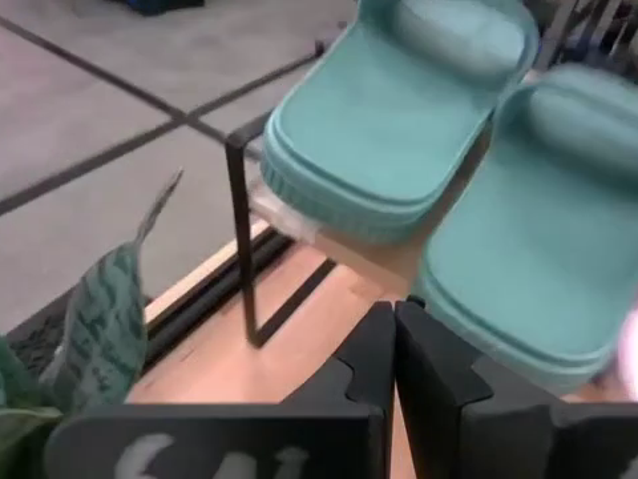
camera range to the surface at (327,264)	40 cm
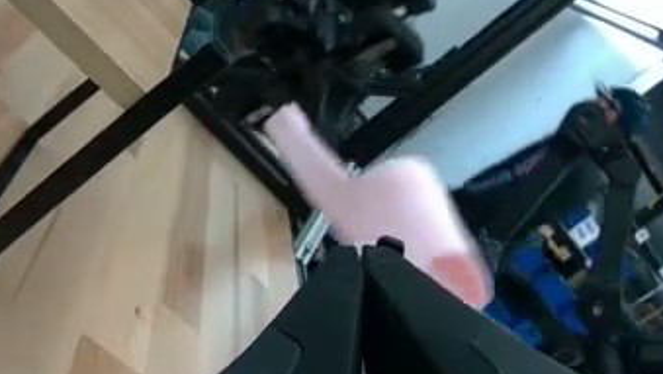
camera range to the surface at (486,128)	425 cm
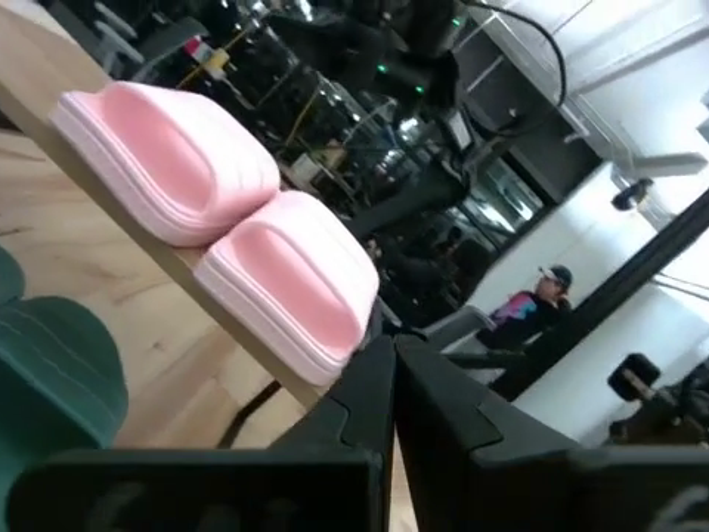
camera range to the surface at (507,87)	415 cm
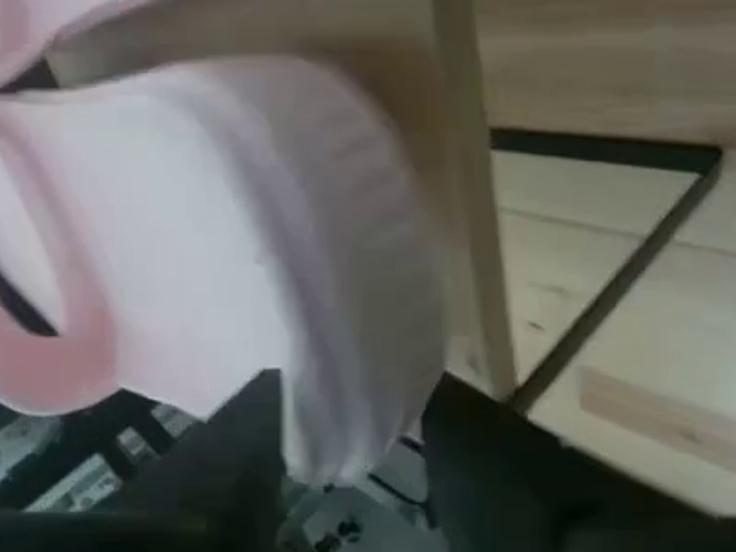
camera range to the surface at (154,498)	6 cm
